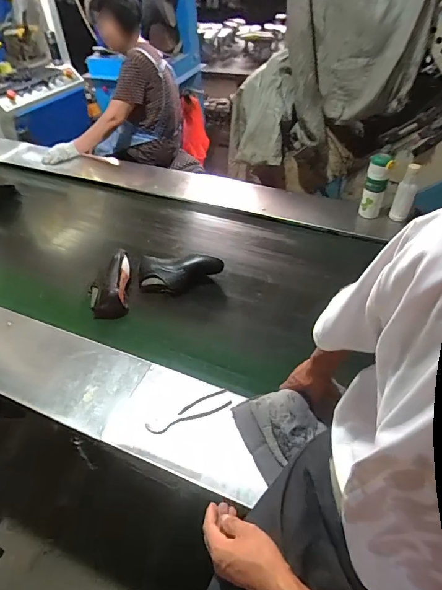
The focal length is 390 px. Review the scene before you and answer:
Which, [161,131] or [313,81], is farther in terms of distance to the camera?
[161,131]

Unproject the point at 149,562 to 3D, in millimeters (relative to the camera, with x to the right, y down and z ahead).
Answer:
(-200, 747, 1079)

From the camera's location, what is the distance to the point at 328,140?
5.558 ft

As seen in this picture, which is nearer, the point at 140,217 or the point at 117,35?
the point at 140,217

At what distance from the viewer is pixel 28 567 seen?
1228 mm

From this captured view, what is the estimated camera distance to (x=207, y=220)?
150.7cm

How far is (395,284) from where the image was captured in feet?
0.986

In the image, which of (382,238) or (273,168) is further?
(273,168)

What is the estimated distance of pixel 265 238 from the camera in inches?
55.18

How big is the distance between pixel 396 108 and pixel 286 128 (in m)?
0.476

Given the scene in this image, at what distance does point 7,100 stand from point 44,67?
14.49 inches

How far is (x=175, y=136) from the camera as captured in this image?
222.0cm

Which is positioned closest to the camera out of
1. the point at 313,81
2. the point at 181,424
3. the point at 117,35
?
the point at 181,424

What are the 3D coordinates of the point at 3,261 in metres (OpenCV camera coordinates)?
(-0.905, -0.140, 1.606)

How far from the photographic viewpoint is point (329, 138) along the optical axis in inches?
66.67

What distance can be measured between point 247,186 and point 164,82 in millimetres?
781

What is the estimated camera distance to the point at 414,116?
163.7cm

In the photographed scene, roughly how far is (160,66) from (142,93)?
0.161 m

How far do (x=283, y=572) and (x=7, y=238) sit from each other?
161.8cm

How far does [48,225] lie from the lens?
5.835 ft

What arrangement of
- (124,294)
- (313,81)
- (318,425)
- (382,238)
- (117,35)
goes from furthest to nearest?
(117,35)
(313,81)
(382,238)
(124,294)
(318,425)

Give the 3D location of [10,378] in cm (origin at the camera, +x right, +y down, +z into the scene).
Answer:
(-51.4, 20.5, 94.2)

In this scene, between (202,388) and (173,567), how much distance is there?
560mm
